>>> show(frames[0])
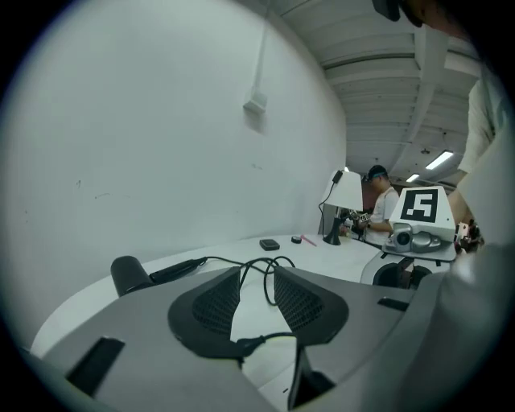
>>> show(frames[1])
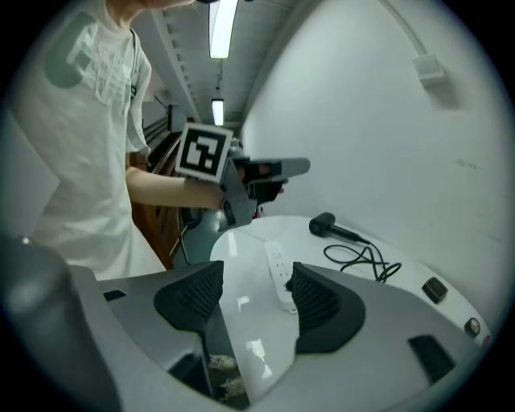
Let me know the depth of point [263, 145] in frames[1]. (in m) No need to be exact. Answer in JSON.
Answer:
{"estimate_m": 1.55}
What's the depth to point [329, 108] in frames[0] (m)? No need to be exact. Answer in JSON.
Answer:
{"estimate_m": 0.96}
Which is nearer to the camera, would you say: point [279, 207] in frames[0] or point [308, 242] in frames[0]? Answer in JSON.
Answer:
{"estimate": "point [308, 242] in frames[0]"}
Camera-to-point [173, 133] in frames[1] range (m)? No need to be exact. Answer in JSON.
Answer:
{"estimate_m": 3.81}
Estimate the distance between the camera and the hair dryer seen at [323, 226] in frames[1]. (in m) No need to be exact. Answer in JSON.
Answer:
{"estimate_m": 0.40}
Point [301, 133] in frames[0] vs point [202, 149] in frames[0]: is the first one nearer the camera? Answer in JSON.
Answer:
{"estimate": false}
